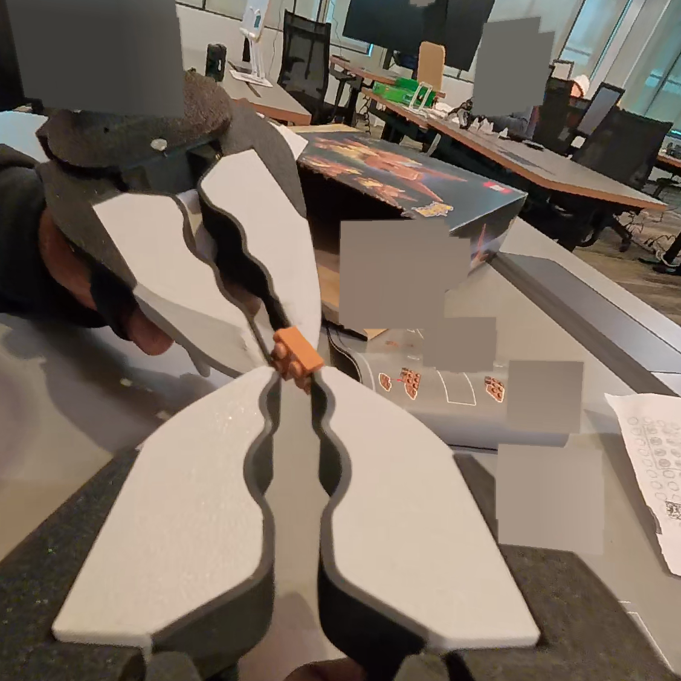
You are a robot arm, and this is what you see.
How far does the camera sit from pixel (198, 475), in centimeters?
8.4

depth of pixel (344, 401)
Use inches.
4.3

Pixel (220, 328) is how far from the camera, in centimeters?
15.3

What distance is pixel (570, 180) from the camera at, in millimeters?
2421

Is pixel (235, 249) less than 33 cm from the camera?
yes

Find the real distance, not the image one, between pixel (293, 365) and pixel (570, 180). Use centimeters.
259.0

